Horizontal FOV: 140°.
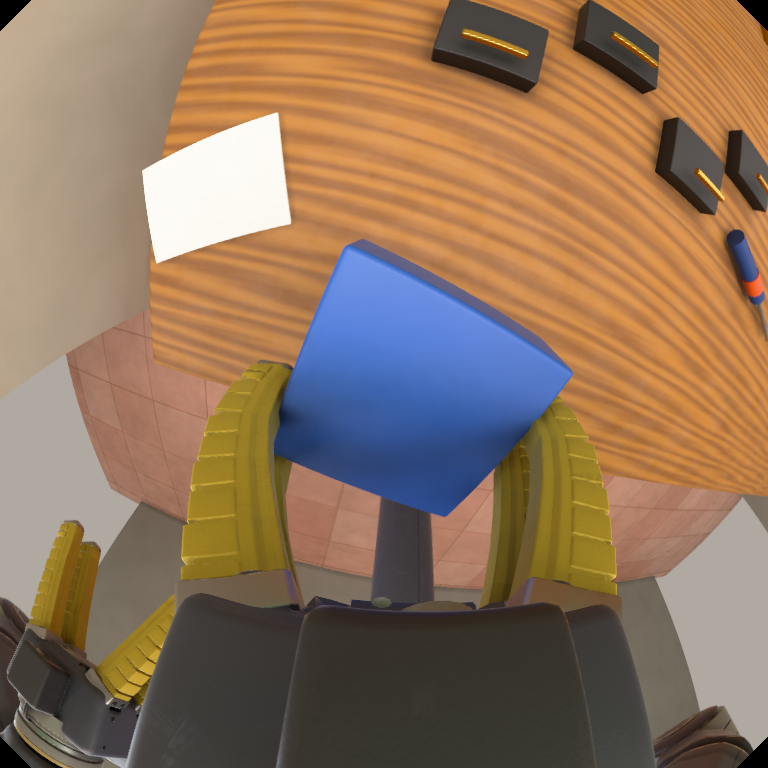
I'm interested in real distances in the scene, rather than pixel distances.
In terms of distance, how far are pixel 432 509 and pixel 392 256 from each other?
0.360ft

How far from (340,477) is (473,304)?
8.7 centimetres

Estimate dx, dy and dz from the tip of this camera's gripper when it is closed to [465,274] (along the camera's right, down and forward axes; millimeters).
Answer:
(69, -118, 133)

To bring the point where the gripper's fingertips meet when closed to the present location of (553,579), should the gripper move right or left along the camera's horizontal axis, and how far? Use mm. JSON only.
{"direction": "right", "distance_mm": 29}

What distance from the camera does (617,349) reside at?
29.9 cm

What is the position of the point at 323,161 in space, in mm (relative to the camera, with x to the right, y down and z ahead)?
(-55, -204, 234)

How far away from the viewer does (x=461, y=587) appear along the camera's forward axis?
1.996m

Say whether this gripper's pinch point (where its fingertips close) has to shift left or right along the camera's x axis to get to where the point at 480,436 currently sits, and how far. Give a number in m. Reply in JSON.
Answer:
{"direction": "right", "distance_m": 0.028}

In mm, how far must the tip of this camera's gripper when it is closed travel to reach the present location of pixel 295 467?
1428

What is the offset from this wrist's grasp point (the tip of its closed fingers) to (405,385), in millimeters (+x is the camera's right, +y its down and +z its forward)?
(-1, -14, -41)

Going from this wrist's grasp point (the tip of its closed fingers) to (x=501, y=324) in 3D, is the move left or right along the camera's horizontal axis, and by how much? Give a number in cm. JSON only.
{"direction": "right", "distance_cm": 2.9}

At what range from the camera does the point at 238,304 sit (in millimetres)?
306

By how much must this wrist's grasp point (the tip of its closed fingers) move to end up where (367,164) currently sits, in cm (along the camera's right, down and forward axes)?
(-2.3, -21.1, 8.9)

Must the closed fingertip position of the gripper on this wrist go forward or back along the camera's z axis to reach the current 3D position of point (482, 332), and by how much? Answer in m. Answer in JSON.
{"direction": "back", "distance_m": 0.052}

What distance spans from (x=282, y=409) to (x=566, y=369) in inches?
4.13

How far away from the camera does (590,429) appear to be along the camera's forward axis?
0.354 m

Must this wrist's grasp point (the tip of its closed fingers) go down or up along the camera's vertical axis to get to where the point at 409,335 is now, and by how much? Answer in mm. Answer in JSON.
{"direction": "up", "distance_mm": 29}

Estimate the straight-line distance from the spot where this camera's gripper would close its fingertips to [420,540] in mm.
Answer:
669

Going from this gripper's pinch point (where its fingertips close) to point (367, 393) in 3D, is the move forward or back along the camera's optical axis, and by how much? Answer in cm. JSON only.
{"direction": "back", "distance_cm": 3.8}

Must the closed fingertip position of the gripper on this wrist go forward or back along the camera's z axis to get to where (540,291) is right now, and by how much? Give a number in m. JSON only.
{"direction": "forward", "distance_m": 0.133}
